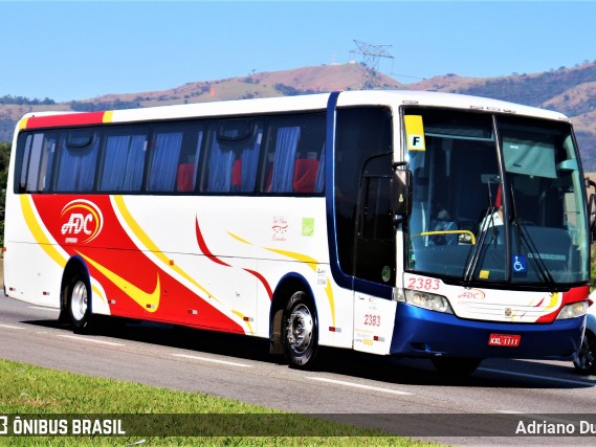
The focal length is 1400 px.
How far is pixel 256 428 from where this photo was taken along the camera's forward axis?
37.8 feet

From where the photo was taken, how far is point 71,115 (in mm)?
24557

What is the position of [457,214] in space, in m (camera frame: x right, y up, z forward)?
(1.83, 0.11, 16.14)

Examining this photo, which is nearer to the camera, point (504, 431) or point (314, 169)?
point (504, 431)

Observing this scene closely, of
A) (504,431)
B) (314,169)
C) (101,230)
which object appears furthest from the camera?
(101,230)

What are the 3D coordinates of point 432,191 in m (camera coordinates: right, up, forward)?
(1.55, 0.38, 16.20)

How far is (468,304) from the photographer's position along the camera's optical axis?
16089mm

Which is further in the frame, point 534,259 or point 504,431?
point 534,259

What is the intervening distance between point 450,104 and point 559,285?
2.49 meters

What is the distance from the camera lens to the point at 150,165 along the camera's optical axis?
21.9 m

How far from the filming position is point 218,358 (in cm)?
1960

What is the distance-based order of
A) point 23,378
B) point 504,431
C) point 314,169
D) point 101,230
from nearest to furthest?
point 504,431, point 23,378, point 314,169, point 101,230

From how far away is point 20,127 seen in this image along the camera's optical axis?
85.0 ft

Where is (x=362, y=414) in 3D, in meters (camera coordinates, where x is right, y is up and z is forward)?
(0.62, -1.82, 13.37)

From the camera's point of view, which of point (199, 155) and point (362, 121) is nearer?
point (362, 121)

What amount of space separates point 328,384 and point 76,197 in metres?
8.92

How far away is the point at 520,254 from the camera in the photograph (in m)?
16.2

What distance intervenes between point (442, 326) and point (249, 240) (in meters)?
4.23

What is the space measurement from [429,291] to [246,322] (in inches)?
163

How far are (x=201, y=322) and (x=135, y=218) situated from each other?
2502 millimetres

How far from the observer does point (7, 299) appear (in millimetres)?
33424

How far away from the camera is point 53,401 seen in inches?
512

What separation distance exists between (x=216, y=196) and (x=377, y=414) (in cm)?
738
